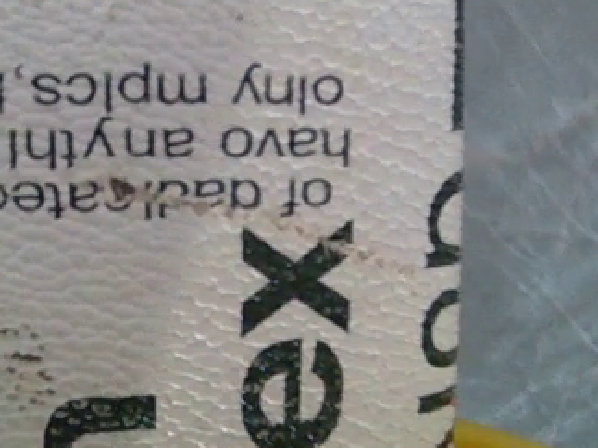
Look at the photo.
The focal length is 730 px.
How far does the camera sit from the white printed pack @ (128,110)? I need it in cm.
5.3 centimetres
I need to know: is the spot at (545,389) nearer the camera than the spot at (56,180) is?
nope
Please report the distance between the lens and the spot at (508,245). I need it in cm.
13.0 centimetres
